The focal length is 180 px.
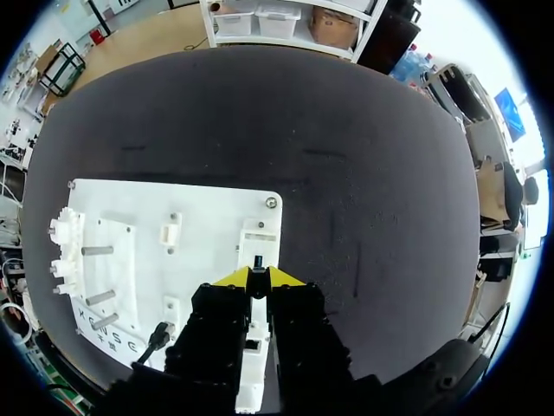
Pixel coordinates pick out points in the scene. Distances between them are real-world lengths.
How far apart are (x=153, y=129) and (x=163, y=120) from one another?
0.051 ft

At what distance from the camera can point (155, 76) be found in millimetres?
184

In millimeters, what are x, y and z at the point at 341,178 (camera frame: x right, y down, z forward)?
(74, -24, 171)

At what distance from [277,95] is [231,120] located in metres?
0.061

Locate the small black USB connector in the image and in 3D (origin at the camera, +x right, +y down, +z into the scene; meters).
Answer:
[257,263], at (-0.006, 0.043, 0.125)

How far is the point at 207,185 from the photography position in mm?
163

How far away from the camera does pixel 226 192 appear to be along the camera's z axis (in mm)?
155

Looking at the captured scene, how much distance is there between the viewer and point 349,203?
167 mm

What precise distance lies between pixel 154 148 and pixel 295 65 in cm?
20.5

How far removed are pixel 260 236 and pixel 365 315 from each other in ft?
0.495

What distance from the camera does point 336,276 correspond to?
156 mm

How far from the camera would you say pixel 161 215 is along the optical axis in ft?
0.489

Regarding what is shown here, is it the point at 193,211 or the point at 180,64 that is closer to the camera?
the point at 193,211

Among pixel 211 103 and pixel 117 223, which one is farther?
pixel 211 103

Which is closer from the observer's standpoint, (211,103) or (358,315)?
(358,315)

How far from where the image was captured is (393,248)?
0.162m

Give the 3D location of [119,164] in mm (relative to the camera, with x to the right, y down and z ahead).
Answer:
(-174, -45, 162)

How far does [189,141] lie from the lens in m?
0.169
